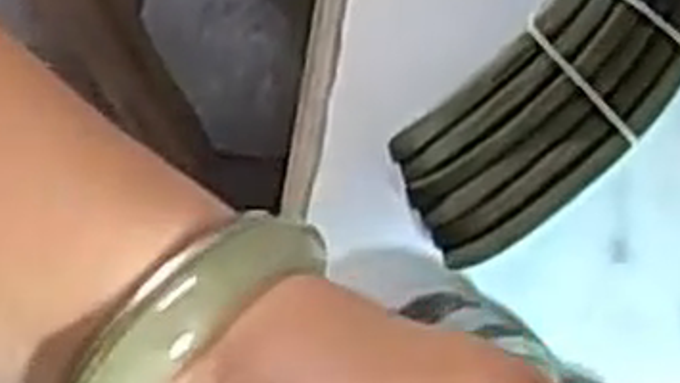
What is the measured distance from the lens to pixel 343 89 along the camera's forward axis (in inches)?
22.14

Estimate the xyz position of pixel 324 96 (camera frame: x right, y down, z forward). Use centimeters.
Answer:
(-0.6, -3.7, 56.7)

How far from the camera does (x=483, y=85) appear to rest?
513 millimetres

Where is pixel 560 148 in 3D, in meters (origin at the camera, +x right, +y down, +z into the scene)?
(0.076, -0.015, 0.503)

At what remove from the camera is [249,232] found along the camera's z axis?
11.96 inches

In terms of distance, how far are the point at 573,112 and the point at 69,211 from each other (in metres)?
0.243

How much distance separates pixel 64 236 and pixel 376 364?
70 mm

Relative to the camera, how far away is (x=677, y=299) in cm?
54.3

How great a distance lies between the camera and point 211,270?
0.297 meters

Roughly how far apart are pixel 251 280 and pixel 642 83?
0.818ft

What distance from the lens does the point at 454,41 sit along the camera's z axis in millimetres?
577

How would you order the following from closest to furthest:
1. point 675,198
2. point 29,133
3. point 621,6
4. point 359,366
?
point 359,366 → point 29,133 → point 621,6 → point 675,198

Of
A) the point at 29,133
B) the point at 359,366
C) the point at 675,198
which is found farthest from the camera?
the point at 675,198

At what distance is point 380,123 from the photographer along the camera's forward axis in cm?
55.5

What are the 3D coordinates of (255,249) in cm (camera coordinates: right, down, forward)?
(-1.7, 1.2, 30.3)

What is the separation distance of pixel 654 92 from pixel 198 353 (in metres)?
0.266

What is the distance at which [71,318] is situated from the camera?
297 millimetres

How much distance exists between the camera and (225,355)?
0.288 meters

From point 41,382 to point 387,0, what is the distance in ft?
1.013

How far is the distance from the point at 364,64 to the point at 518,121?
0.086m

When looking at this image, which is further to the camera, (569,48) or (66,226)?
(569,48)

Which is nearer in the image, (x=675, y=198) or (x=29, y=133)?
(x=29, y=133)

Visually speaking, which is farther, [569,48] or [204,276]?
[569,48]
